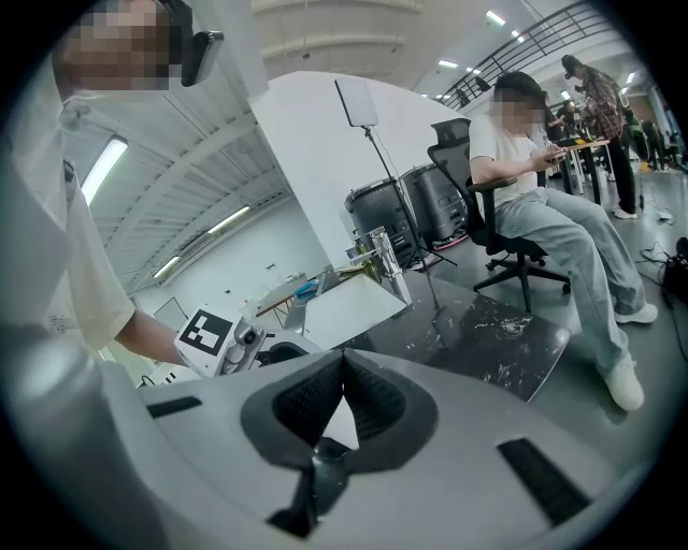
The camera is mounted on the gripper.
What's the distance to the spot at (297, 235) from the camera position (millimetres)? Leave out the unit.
4338
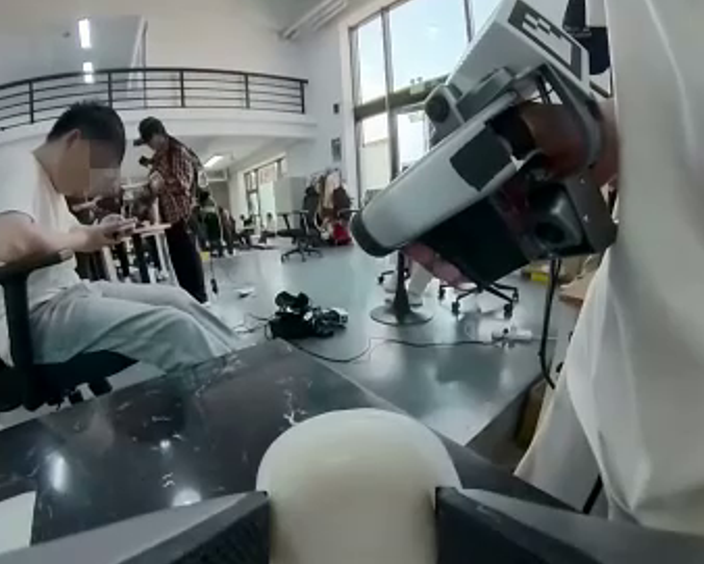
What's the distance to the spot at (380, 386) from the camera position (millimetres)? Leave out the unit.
1332
